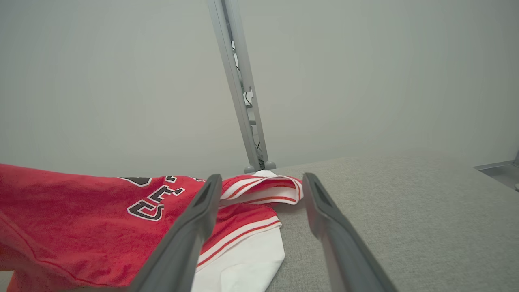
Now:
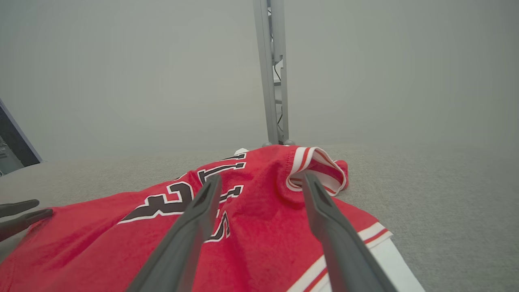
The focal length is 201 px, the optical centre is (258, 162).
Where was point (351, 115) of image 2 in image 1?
[322, 131]
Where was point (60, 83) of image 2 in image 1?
[38, 131]
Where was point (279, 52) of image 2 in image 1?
[247, 81]
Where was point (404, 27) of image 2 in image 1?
[355, 50]
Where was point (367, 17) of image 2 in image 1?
[321, 45]
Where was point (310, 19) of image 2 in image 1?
[271, 51]
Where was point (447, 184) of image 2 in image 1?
[400, 191]
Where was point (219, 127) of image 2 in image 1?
[200, 156]
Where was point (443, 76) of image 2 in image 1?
[397, 87]
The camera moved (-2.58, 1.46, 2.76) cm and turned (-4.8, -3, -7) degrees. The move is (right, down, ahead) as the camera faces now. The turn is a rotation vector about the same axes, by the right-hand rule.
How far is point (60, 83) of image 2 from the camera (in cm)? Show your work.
In image 1: (38, 131)
Lens distortion: too large to triangulate
Depth ≈ 62.6 cm
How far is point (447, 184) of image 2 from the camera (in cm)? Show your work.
In image 1: (400, 191)
Lens distortion: too large to triangulate
Depth ≈ 23.2 cm
